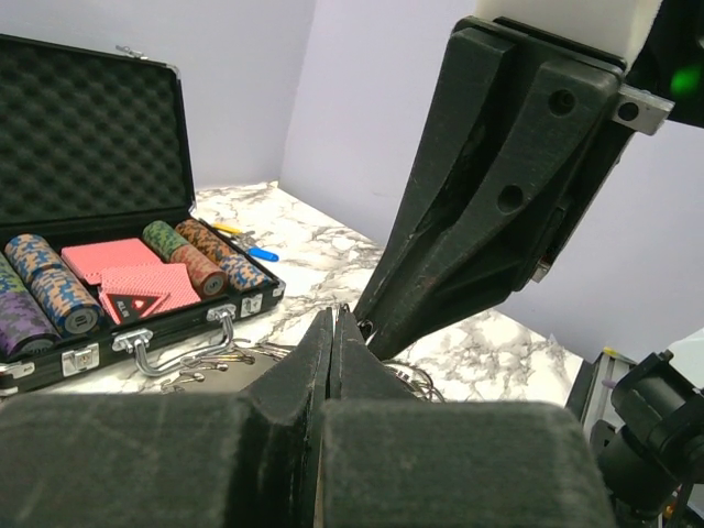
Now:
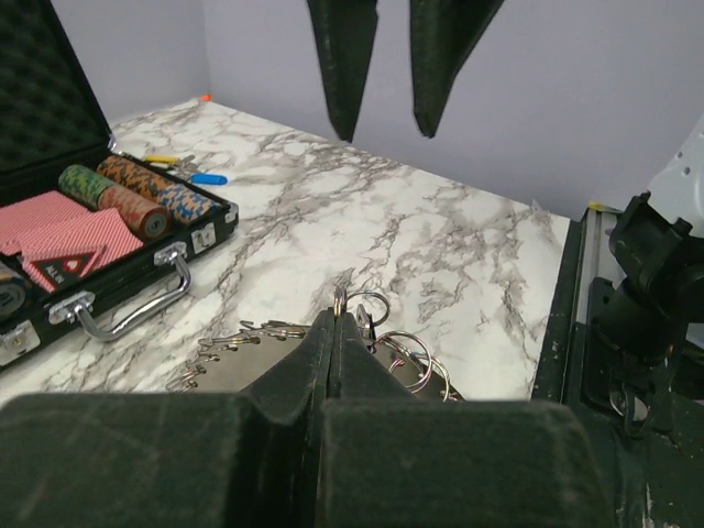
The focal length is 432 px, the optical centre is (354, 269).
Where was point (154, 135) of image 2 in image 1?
[225, 207]
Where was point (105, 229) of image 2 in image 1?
[172, 279]
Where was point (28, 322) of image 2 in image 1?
[96, 345]
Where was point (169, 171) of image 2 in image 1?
[232, 240]
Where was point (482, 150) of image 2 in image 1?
hidden
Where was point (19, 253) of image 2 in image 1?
[99, 284]
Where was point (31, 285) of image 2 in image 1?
[103, 313]
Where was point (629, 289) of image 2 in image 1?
[628, 438]
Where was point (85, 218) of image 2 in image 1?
[157, 267]
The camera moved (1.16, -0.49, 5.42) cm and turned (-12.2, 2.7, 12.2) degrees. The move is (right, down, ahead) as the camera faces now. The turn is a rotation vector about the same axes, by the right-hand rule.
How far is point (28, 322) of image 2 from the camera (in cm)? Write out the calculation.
In image 1: (96, 345)
Lens distortion: small
With the camera's turn undone = (96, 345) rotated by (12.2, -2.7, -12.2) degrees = (88, 309)
Parallax in x = 88 − 28 = 60 px
Pixels from centre = 88 − 354 = -266 px
Depth = (focal length × move right − pixels from centre × move ahead) / parallax = (432 × 1.16 − (-266) × 5.42) / 60 = (501.12 − (-1441.72)) / 60 = 1942.84 / 60 = 32.4 cm
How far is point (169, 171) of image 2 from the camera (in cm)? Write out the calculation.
In image 1: (232, 240)
Lens distortion: small
With the camera's turn undone = (232, 240) rotated by (12.2, -2.7, -12.2) degrees = (192, 175)
Parallax in x = 192 − 169 = 23 px
Pixels from centre = 192 − 354 = -162 px
Depth = (focal length × move right − pixels from centre × move ahead) / parallax = (432 × 1.16 − (-162) × 5.42) / 23 = (501.12 − (-878.04)) / 23 = 1379.16 / 23 = 60.0 cm
